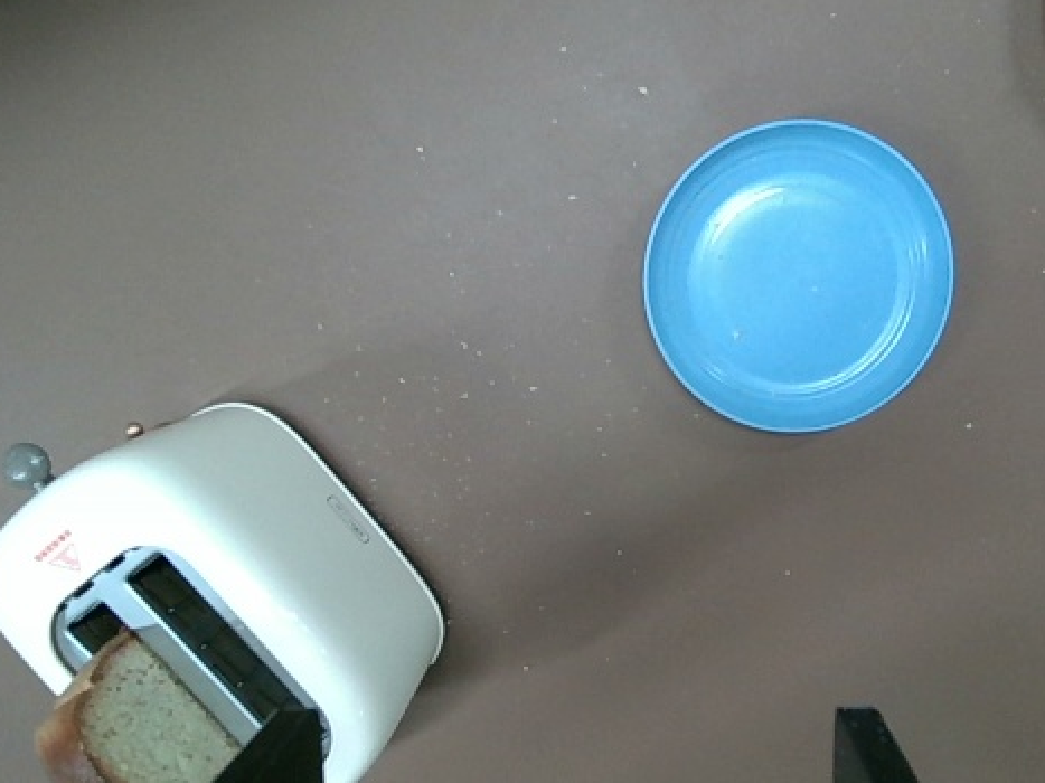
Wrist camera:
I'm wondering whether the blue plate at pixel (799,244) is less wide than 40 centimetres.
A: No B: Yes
B: Yes
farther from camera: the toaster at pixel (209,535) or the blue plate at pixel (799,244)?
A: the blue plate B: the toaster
A: the blue plate
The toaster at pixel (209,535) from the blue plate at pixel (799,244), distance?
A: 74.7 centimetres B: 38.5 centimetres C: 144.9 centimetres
B: 38.5 centimetres
